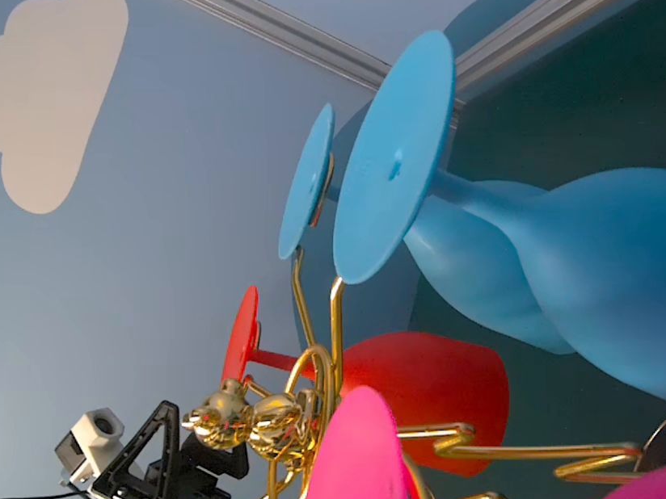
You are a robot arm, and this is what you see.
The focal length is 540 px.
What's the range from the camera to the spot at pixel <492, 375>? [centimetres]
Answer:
around 34 cm
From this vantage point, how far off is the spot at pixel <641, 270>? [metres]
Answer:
around 0.17 m
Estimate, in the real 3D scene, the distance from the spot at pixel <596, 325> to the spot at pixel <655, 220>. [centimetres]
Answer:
around 4 cm
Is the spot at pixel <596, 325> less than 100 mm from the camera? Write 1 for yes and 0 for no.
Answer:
0
